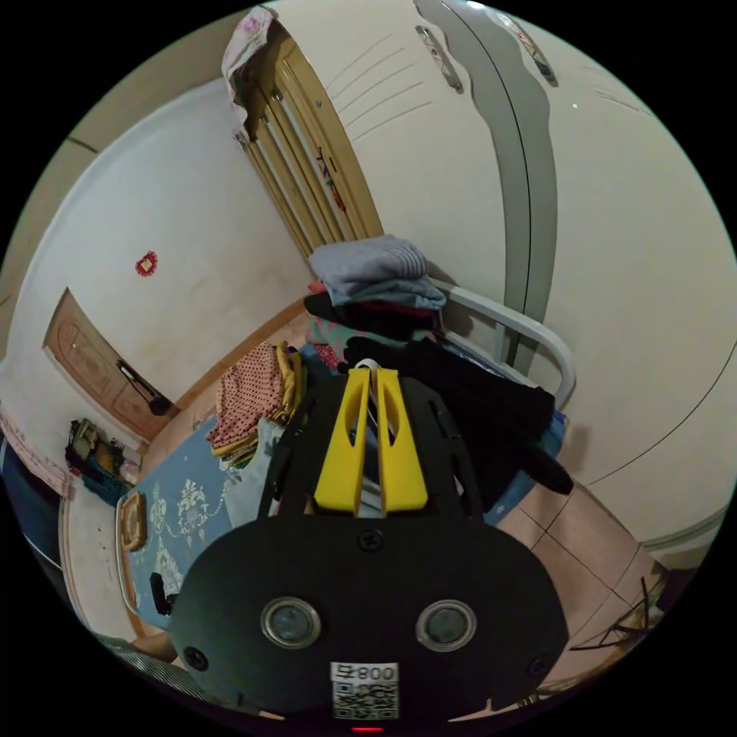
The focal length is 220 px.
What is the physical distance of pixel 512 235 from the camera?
16.93 inches

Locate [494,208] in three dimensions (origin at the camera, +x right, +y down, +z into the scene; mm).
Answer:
(340, -443, 412)

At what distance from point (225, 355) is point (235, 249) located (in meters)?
1.442

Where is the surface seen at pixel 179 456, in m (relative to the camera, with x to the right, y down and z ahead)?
(-1.248, 0.537, 1.055)

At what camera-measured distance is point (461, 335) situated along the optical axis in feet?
3.123

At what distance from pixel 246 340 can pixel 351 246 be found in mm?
2613

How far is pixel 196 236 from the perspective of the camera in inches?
66.45

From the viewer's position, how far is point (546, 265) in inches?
15.98

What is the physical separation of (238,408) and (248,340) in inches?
93.27

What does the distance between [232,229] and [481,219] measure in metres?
2.647

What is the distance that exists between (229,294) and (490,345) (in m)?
2.824

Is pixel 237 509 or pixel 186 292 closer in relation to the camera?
pixel 237 509

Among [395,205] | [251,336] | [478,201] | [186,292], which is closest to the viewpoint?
[478,201]

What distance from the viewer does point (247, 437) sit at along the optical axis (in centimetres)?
65.5

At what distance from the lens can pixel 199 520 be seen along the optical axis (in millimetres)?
743

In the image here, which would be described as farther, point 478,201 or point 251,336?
point 251,336

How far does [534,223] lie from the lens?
0.353 metres

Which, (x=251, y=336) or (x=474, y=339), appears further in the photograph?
(x=251, y=336)

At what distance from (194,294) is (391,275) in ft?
8.860

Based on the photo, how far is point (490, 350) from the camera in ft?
2.756

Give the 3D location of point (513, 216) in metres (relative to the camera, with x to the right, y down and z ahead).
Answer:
(0.376, -0.406, 0.385)

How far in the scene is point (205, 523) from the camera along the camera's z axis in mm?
731

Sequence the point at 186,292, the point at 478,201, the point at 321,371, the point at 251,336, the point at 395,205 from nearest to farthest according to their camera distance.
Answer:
the point at 478,201 → the point at 395,205 → the point at 321,371 → the point at 186,292 → the point at 251,336
